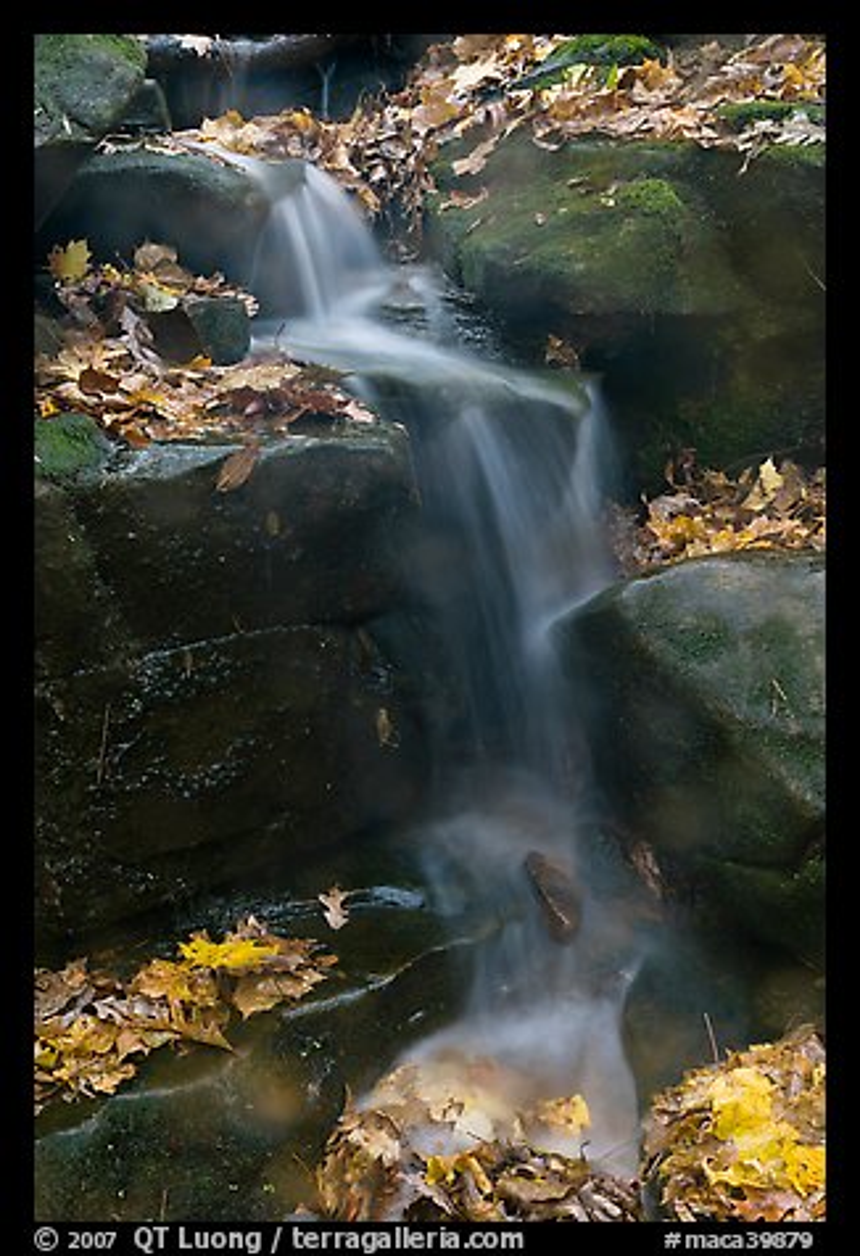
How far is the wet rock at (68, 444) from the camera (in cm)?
335.5
